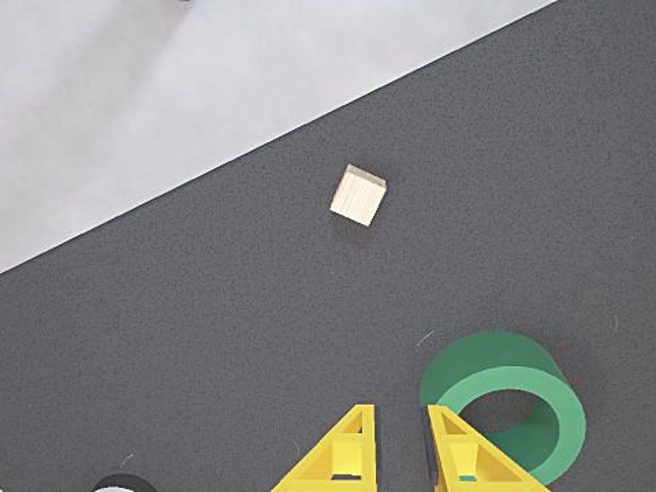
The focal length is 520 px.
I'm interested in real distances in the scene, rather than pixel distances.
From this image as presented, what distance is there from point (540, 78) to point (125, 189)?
0.945 metres

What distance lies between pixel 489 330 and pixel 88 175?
0.952m

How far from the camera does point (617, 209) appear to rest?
0.344m

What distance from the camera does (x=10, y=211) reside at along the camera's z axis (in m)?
1.127

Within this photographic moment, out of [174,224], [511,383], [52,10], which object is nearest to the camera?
[511,383]

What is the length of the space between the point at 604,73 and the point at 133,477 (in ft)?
1.551

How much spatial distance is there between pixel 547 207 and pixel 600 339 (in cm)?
11.6

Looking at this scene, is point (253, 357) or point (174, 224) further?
point (253, 357)

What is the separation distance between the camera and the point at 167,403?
0.424 metres

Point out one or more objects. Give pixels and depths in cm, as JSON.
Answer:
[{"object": "block", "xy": [358, 194], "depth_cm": 32.8}]

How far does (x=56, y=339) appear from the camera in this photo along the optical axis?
411 mm

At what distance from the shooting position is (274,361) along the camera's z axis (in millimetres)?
404

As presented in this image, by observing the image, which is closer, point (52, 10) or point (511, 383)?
point (511, 383)

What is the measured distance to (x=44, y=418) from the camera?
1.433 ft

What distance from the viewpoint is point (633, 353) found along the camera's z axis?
1.244ft

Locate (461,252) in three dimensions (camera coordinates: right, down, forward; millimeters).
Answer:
(95, 4, 363)

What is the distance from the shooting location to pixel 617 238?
351 mm

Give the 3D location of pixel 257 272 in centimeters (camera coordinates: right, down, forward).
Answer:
(-5.0, 1.9, 38.0)
